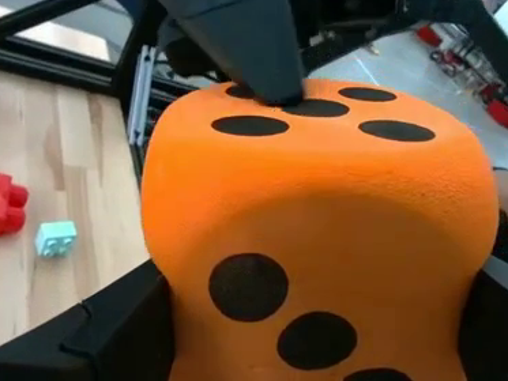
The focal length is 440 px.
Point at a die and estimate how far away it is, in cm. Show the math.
Location: (320, 237)
Opposite edges: (149, 253), (489, 253)
Span in the image = 489 - 149 = 340 px
True span ~ 6.6 cm
Distance from the camera = focal length * true span / span in the image = 440 * 6.6 / 340 = 8.5 cm
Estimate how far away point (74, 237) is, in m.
0.466
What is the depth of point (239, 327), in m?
0.086
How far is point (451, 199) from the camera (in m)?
0.079
